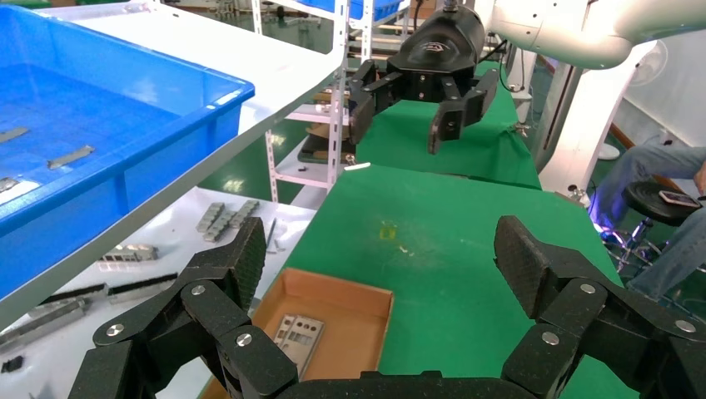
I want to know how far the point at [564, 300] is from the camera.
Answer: The depth is 10 centimetres.
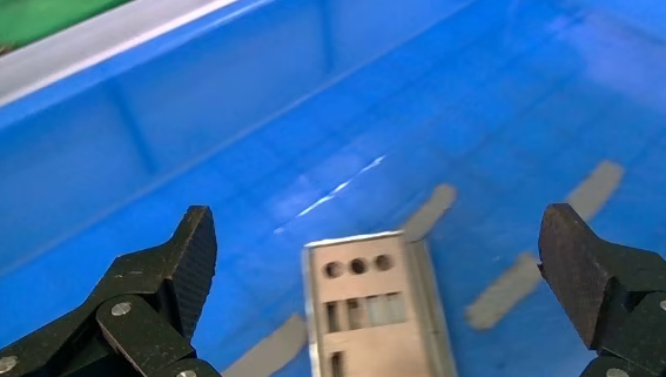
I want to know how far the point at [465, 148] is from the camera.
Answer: The depth is 27 centimetres.
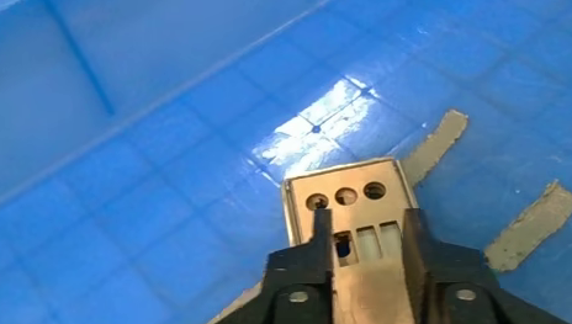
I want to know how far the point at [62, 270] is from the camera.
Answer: The depth is 19 centimetres.
